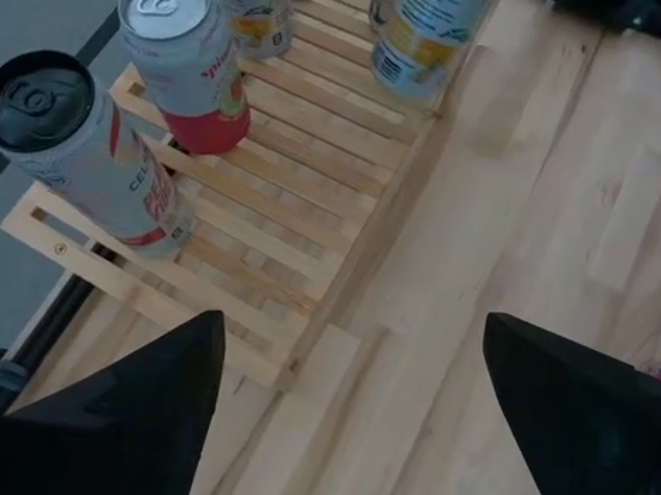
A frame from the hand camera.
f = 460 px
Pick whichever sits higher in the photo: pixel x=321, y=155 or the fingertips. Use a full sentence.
In the photo, pixel x=321, y=155 appears higher than the fingertips.
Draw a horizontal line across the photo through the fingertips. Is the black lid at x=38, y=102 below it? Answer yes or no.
No.
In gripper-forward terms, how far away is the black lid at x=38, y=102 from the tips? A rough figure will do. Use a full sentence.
Measured along the approach axis, the fingertips are short of the black lid at x=38, y=102 by 0.12m.
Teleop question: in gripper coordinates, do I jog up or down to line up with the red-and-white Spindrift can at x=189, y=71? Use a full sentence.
For pointing at the red-and-white Spindrift can at x=189, y=71, the required vertical shift in the gripper's own frame is up.
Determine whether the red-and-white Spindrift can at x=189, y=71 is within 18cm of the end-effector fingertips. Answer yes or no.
No.
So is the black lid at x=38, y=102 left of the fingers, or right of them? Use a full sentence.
Aligning the TCP with the black lid at x=38, y=102 requires a shift to the left.
